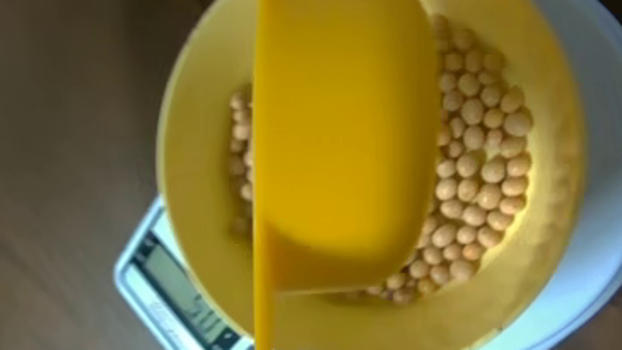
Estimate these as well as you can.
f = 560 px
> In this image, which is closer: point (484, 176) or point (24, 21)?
Comparing how far point (484, 176) and point (24, 21) are from the camera, the nearer is point (484, 176).
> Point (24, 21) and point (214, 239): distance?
distance from point (24, 21) to point (214, 239) is roughly 21.7 centimeters
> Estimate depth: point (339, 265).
The scene depth at point (339, 265) is 8.8 centimeters.
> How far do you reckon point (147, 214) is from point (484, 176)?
As the crow flies, point (147, 214) to point (484, 176) is 15.3 centimeters.
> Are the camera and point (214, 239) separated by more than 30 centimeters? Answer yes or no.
No.
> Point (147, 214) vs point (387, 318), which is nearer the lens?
Checking point (147, 214) against point (387, 318), the one with less depth is point (387, 318).
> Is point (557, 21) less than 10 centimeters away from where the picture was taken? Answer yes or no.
No.
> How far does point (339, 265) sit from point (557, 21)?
distance from point (557, 21) to point (339, 265) is roughly 11.8 centimeters
